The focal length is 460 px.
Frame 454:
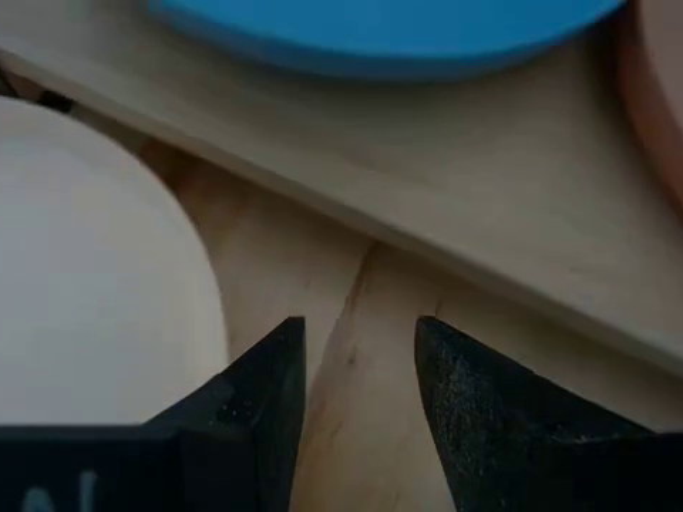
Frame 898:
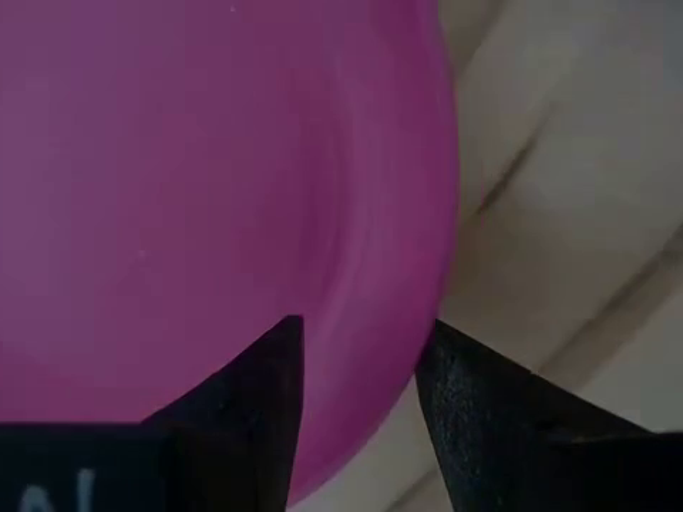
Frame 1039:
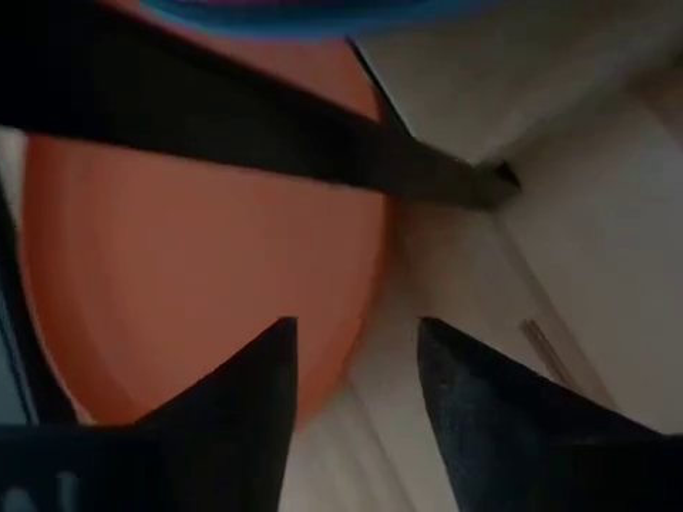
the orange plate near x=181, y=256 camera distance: 17.9 cm.
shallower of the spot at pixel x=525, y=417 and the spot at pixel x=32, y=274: The spot at pixel x=525, y=417.
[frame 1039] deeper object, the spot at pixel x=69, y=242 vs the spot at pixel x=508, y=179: The spot at pixel x=69, y=242.
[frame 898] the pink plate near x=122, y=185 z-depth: 11.5 cm.
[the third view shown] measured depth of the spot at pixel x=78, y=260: 21.1 cm.
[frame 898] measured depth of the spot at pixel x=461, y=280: 10.9 cm.
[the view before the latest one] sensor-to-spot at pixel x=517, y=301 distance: 10.9 cm.
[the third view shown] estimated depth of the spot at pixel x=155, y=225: 18.6 cm.
